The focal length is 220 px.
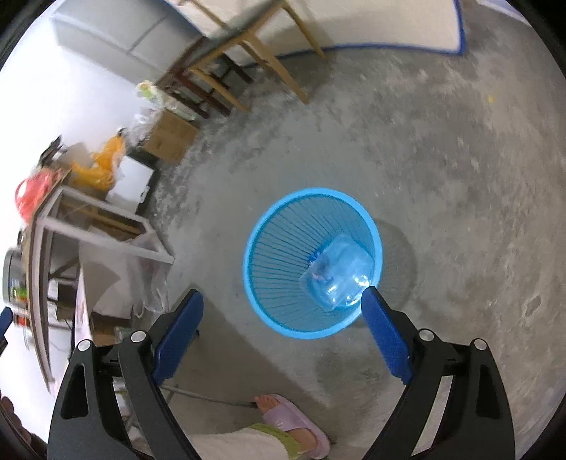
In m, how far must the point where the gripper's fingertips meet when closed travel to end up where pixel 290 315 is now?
0.273

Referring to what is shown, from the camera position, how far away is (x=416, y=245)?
0.419 meters

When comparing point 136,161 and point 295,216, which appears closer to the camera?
point 295,216

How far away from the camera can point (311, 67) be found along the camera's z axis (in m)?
0.808

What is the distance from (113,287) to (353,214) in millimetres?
1394

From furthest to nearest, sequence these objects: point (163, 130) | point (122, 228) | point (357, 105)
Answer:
point (122, 228)
point (163, 130)
point (357, 105)

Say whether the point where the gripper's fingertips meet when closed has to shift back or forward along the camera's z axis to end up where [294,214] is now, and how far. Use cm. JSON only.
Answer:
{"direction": "forward", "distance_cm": 31.4}

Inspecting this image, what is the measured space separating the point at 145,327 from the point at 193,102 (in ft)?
4.541

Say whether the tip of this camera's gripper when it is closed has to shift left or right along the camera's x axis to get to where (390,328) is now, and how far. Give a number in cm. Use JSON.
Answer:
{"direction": "right", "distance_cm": 4.1}

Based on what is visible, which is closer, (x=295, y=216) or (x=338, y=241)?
(x=295, y=216)

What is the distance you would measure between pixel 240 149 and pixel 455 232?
84.0cm

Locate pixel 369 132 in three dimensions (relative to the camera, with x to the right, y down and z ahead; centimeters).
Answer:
(26.3, -30.5, 56.1)

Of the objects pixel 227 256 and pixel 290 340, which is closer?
pixel 290 340

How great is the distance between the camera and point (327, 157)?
62.1 centimetres

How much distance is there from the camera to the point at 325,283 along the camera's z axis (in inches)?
19.92

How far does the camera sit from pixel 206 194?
0.932 meters

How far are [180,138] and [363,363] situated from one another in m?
1.416

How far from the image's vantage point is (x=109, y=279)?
1.031 metres

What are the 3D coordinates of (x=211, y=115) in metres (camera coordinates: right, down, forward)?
(-0.451, -0.765, 1.201)

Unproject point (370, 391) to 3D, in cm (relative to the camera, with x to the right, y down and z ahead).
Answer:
(20.2, 35.5, 37.0)

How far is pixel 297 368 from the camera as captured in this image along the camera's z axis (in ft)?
1.593

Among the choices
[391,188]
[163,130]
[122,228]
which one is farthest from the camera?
[122,228]

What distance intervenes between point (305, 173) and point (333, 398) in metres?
0.633

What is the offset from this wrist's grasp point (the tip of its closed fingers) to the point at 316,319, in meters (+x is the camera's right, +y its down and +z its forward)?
(0.062, 0.118, 0.244)

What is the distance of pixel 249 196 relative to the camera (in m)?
0.762

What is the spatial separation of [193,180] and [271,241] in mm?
797

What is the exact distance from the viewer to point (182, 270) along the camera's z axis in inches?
34.74
